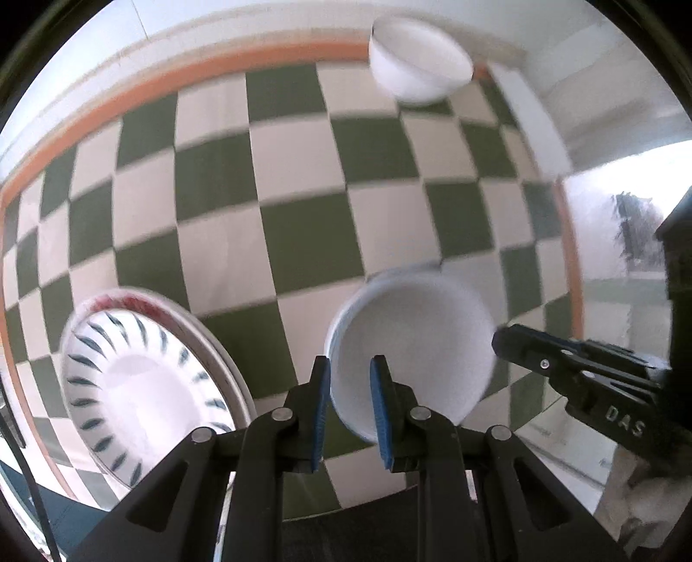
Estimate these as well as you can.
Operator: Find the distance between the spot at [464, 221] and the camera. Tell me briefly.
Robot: Estimated at 24.1 centimetres.
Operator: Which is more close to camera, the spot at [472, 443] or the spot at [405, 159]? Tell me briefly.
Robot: Looks like the spot at [472, 443].
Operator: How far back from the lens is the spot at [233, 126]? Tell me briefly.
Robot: 19.1 centimetres.
